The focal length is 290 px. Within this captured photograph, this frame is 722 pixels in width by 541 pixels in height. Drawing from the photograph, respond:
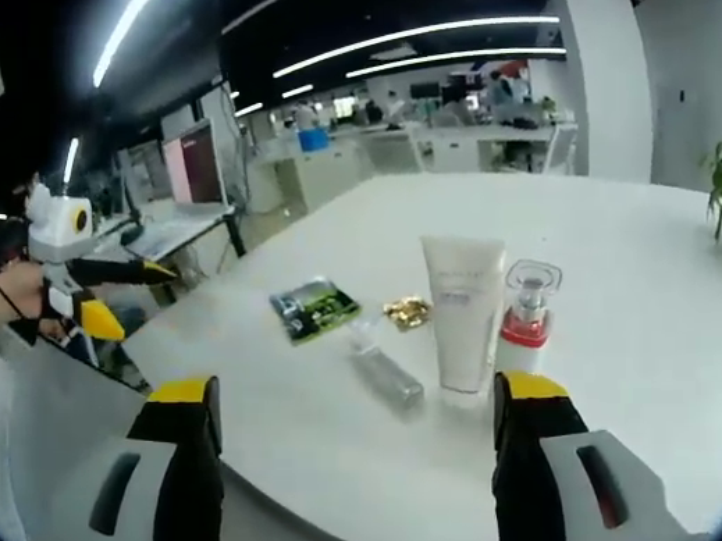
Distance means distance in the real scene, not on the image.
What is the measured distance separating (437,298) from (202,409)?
0.183 m

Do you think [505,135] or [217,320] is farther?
[505,135]

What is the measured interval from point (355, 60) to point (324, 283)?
5.776m

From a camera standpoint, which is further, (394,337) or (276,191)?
(276,191)

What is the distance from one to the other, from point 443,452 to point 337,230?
642 mm

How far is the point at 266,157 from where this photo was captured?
3445 millimetres

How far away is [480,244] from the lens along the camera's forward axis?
0.619 feet

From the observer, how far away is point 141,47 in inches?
18.64

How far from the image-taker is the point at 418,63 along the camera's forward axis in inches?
178.66

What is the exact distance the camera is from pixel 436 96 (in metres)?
4.790

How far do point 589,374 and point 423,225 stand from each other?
0.520m

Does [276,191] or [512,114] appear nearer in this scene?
[512,114]

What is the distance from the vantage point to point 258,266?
2.235 feet

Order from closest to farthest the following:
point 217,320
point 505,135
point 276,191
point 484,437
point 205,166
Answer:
point 484,437
point 217,320
point 205,166
point 505,135
point 276,191

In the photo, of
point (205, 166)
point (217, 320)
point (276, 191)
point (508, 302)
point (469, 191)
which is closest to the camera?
point (508, 302)

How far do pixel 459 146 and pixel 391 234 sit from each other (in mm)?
1889

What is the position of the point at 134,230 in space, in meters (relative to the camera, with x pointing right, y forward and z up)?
(-0.712, 0.720, 0.113)

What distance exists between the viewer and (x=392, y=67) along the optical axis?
475.9 cm

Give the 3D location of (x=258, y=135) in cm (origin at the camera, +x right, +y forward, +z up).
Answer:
(-197.9, 498.2, 256.4)

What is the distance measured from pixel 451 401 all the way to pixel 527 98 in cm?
607.4

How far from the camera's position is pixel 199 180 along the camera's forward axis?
69.8 cm

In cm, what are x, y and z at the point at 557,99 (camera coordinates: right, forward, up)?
(371.6, 391.0, 311.1)

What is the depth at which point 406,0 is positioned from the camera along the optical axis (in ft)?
8.966
